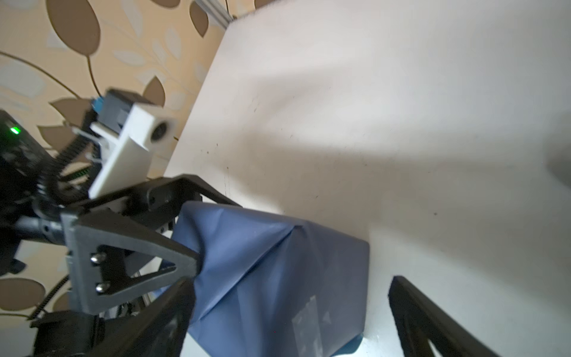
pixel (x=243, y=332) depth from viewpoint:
10cm
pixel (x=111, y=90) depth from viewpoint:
16cm
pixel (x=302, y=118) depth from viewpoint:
31cm
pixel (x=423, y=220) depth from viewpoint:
18cm
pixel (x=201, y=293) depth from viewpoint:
13cm
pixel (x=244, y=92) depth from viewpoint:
45cm
